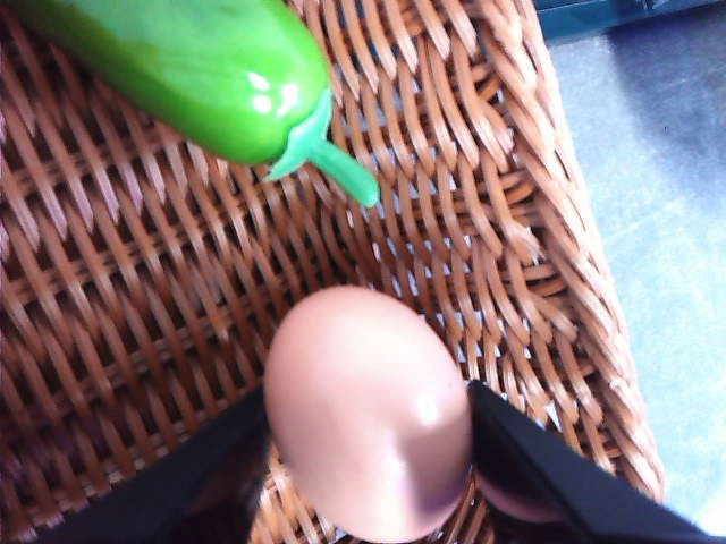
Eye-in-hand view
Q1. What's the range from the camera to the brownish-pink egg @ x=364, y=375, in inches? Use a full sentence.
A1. The range from the camera to the brownish-pink egg @ x=364, y=375 is 3.8 inches.

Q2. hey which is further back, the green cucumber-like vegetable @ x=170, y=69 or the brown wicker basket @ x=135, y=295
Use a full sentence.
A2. Of the two, the green cucumber-like vegetable @ x=170, y=69 and the brown wicker basket @ x=135, y=295, the farther is the brown wicker basket.

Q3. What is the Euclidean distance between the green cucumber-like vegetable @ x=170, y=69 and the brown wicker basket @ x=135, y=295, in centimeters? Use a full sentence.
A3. The direct distance between the green cucumber-like vegetable @ x=170, y=69 and the brown wicker basket @ x=135, y=295 works out to 5.1 centimeters.

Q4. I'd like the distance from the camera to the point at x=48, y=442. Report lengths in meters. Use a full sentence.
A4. The z-distance from the camera to the point at x=48, y=442 is 0.110 meters.

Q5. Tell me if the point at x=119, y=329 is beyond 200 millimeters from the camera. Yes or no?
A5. no

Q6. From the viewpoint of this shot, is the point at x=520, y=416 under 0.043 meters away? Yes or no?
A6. no

